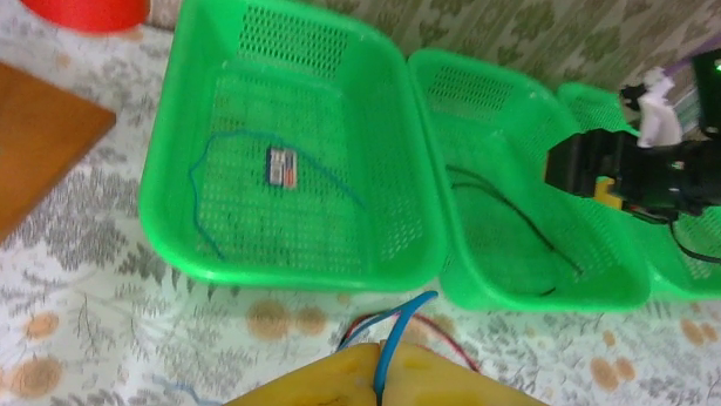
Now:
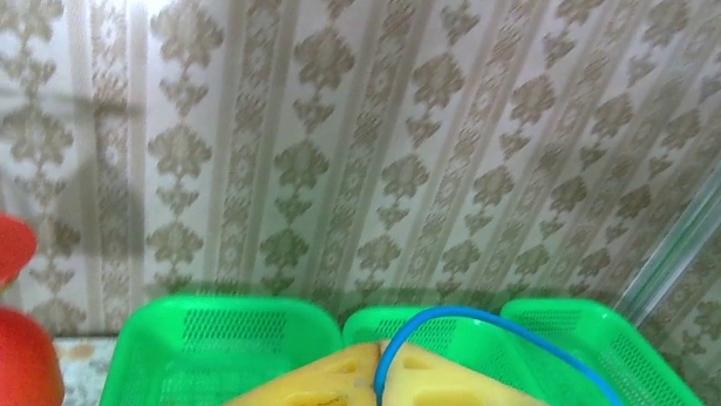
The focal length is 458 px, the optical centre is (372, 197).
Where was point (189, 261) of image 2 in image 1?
out of view
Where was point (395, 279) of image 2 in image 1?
[460, 31]
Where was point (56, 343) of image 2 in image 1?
hidden
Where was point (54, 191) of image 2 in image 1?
out of view
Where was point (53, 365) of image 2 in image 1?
out of view
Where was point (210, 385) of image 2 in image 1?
[264, 93]
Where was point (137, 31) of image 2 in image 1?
out of view
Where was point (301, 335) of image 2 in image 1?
[361, 62]
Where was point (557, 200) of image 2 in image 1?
out of view
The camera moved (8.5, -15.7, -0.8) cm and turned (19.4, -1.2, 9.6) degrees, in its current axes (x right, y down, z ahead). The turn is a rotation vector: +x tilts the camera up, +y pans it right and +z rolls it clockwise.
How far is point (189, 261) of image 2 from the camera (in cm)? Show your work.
Match in image 1: out of view, so can't triangulate
Depth by eye: about 60.8 cm
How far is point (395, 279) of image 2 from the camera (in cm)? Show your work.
Match in image 1: (460, 31)
Lens distortion: small
Without the rotation = (460, 31) rotated by (-19.4, 1.2, -9.6) degrees = (449, 180)
Parallax in y = 180 - 279 = -99 px
Pixels from centre = 180 - 197 = -17 px
Depth = (focal length * move down - pixels from centre * move ahead) / parallax = (458 * (-15.7) - (-17) * (-0.8)) / (-99) = (-7190.6 - 13.6) / (-99) = -7204.2 / (-99) = 72.8 cm
